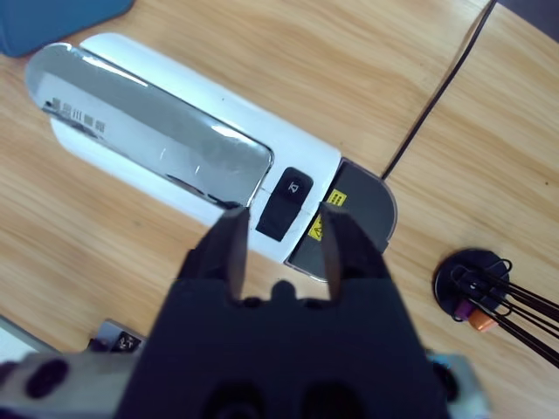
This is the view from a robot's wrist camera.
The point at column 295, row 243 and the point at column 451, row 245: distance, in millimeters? I'd say 318mm.
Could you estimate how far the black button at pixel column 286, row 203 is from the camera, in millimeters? 166mm from the camera.
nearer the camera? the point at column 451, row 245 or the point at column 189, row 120 Pretty sure it's the point at column 189, row 120.
